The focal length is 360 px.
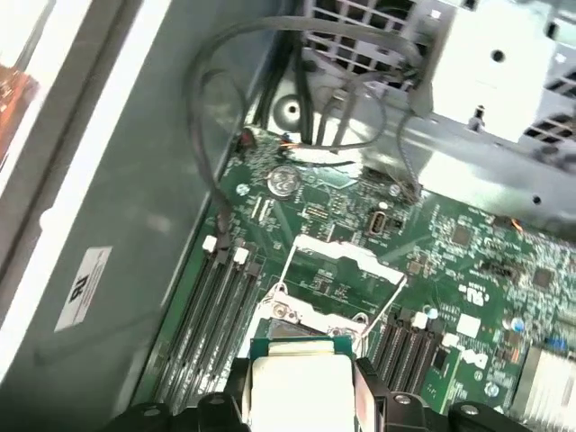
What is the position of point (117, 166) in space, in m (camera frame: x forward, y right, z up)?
(0.118, -0.057, 0.018)

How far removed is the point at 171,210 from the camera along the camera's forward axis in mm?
181

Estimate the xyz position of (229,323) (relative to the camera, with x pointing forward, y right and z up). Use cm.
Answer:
(22.7, -3.7, -6.6)

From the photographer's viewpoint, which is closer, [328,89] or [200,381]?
[200,381]

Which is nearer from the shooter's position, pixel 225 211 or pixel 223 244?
pixel 225 211

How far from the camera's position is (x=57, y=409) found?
142 millimetres

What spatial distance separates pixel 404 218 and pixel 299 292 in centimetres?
8.5

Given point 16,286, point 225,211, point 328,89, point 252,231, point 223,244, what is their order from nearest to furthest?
1. point 16,286
2. point 225,211
3. point 223,244
4. point 252,231
5. point 328,89

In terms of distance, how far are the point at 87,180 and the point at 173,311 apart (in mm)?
159

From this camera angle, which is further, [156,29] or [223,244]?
[223,244]

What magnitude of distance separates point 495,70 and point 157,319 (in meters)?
0.23

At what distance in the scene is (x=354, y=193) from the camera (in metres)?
0.24

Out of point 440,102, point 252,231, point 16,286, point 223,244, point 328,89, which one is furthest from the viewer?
point 328,89

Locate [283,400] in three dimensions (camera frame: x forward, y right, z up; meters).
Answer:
(0.140, -0.002, -0.071)

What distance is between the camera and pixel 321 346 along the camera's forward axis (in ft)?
0.50

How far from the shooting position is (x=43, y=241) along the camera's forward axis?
0.09 meters

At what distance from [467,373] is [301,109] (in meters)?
0.21

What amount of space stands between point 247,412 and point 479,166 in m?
0.22

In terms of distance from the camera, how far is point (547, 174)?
25.2 centimetres

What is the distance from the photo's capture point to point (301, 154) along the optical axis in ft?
0.79

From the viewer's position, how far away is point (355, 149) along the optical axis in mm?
254

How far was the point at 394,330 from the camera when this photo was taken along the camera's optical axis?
0.22 meters

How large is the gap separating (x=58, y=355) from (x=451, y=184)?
9.67 inches
